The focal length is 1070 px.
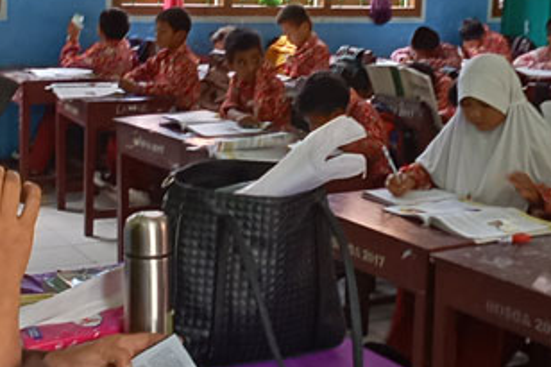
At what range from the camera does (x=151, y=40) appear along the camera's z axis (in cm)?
675

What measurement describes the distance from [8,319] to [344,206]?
188 centimetres

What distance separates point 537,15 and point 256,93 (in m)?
4.54

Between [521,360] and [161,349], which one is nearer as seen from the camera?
[161,349]

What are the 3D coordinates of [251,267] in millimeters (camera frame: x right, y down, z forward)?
(-36, 125, 1594)

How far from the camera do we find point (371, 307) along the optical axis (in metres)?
4.03

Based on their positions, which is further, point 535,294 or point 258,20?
point 258,20

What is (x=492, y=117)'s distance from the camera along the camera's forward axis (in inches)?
128

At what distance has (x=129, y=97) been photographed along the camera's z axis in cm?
527

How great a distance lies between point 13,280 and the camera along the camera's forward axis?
1218mm

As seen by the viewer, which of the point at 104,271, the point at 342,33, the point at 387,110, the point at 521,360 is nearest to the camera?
the point at 104,271

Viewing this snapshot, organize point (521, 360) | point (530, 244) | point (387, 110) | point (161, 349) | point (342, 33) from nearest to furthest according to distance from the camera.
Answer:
point (161, 349)
point (530, 244)
point (521, 360)
point (387, 110)
point (342, 33)

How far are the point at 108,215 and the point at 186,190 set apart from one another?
3.89 meters

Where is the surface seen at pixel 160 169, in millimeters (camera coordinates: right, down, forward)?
(-536, -67, 4970)

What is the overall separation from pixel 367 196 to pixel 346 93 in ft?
2.34

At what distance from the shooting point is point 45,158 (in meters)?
6.53

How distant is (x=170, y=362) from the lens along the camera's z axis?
1.55 meters

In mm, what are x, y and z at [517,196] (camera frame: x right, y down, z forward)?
(726, 37, 3214)

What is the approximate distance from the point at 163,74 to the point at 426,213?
3111 mm

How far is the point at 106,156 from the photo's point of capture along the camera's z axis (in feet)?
19.8

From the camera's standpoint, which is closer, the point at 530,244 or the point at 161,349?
the point at 161,349

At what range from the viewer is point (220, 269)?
1624mm

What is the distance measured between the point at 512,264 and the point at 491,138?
0.89 metres
